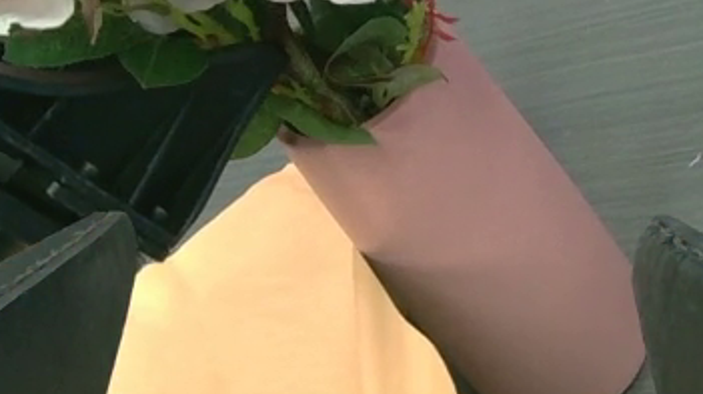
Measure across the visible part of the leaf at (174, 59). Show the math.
True size ≈ 2.6 cm
Edge pixels: (125, 64), (207, 57)
Size in pixels = √((207 - 125)² + (64 - 57)²) = 82 px
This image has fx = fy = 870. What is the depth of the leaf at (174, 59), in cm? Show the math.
Depth = focal length × true size / size in pixels = 870 × 2.6 / 82 = 27.6 cm
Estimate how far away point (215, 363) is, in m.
0.68
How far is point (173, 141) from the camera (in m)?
0.29
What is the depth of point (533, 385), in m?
0.47
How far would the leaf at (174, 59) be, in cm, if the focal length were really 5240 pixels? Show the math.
Depth = focal length × true size / size in pixels = 5240 × 2.6 / 82 = 166.1 cm
